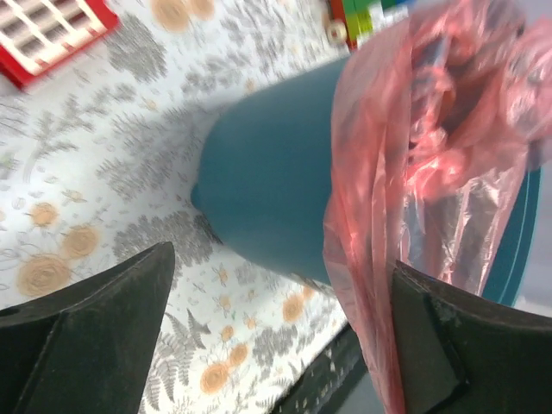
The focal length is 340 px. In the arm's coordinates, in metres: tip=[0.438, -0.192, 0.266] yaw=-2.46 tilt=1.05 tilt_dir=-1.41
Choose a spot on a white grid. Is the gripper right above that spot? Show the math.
White grid: at (53, 52)
Going straight down, the gripper lands at: (110, 222)
Gap right in the image ≈ -0.053 m
Gap up in the image ≈ 0.137 m
Image right, in the arm's axes = (cos(yaw), sin(yaw)) = (cos(-2.46), sin(-2.46)) = (-0.777, -0.630)
Image up, in the arm's axes = (-sin(yaw), cos(yaw)) = (0.630, -0.777)
Move = gap right × image right + gap up × image up = -0.053 × (-0.777, -0.630) + 0.137 × (0.630, -0.777) = (0.127, -0.073) m
Target = tip + move = (0.438, -0.192) + (0.127, -0.073) = (0.565, -0.265) m
Distance to move = √(0.127² + (-0.073)²) = 0.146 m
Lined up (within 0.02 m)? 0.146 ≥ 0.02, so no
